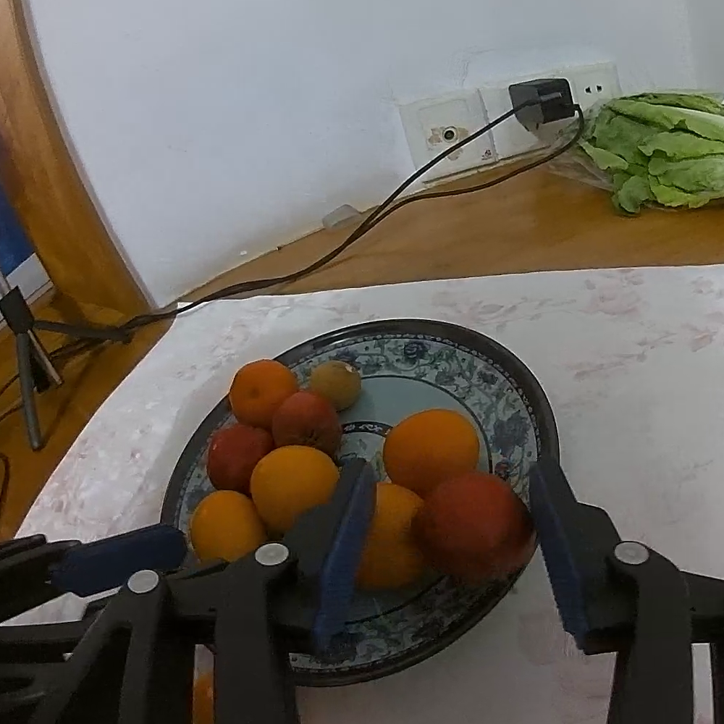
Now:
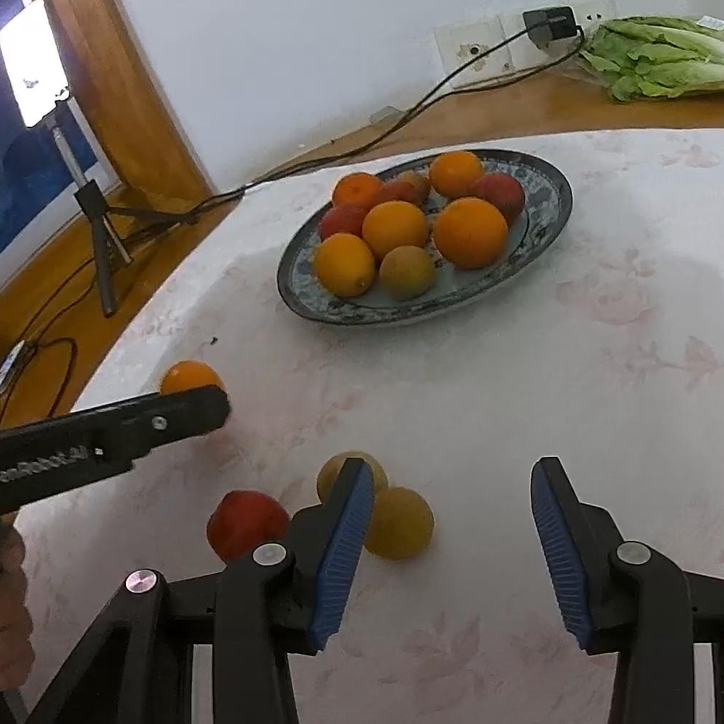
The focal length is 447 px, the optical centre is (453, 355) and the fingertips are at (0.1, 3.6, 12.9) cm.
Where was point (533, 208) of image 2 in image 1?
[499, 454]
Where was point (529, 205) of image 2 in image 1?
[493, 449]
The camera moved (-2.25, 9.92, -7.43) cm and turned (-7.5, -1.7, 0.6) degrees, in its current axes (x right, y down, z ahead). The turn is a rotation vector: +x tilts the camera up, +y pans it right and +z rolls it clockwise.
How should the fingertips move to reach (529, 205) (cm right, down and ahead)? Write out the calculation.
Same point in image 1: (493, 449)
Lens distortion: small
With the camera's turn undone = (493, 449) rotated by (7.5, 1.7, -0.6) degrees = (506, 389)
Parallax in y = 389 - 205 = 184 px
Pixels from centre = 389 - 355 = 34 px
Depth = (focal length × move down - pixels from centre × move ahead) / parallax = (447 × 9.92 - 34 × (-7.43)) / 184 = (4434.24 - (-252.62)) / 184 = 4686.86 / 184 = 25.5 cm
Right of the camera ≈ 4.6 cm
Down from the camera ≈ -9.0 cm
From the fingertips = (right, down, depth) - fingertips = (4.6, -9.0, 25.5) - (0.1, 3.6, 12.9) = (4.5, -12.6, 12.6) cm
Between the fingers? no
